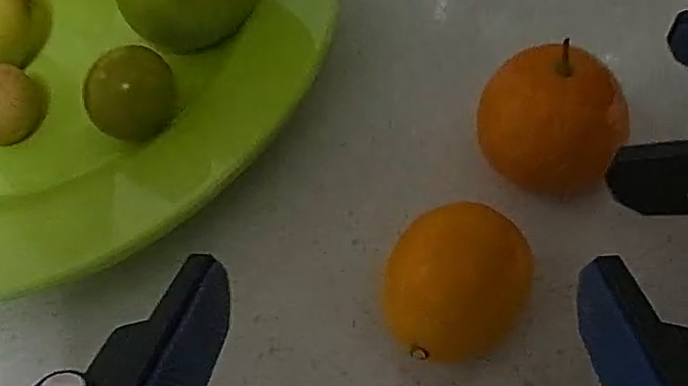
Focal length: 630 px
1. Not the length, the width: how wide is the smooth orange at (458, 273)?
3.3 centimetres
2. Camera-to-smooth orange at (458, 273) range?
13.0 centimetres
